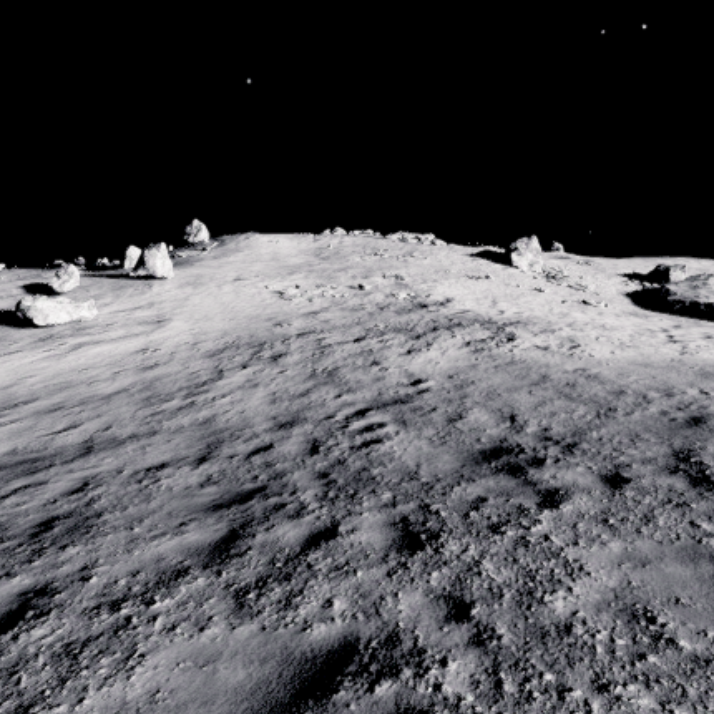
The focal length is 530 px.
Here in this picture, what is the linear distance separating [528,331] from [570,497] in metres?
16.0

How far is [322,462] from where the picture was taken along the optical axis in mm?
9223

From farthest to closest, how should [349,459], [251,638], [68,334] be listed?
[68,334]
[349,459]
[251,638]

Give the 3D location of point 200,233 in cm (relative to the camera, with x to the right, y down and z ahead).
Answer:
(-1958, -1529, 6405)

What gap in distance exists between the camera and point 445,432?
10.6m

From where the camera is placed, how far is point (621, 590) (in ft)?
16.2

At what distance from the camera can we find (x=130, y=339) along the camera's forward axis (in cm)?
2246

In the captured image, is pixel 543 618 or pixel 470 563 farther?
pixel 470 563

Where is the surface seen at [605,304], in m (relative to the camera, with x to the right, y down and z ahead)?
(17.42, -3.70, 40.54)

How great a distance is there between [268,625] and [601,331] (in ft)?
74.6

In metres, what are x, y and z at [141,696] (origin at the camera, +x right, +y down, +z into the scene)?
(-1.56, 2.45, 3.63)

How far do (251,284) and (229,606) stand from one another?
106ft

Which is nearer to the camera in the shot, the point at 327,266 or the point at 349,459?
the point at 349,459

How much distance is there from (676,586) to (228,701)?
3920 millimetres

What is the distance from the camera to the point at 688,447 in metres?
8.94

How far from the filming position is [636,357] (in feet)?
56.8

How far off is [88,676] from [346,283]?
35973mm

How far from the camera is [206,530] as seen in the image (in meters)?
6.56

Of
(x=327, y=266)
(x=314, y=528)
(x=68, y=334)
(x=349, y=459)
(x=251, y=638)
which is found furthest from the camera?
(x=327, y=266)

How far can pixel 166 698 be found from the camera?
3.62 m

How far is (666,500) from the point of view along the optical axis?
690 cm

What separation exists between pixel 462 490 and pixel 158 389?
1088 centimetres

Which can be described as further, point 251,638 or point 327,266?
point 327,266
